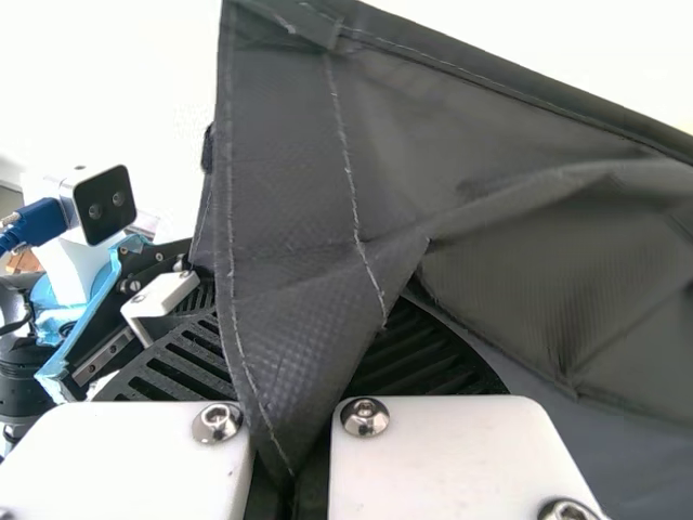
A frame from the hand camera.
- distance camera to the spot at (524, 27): 38 cm
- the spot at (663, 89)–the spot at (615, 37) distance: 7 cm
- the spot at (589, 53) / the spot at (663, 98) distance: 8 cm
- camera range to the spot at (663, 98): 39 cm
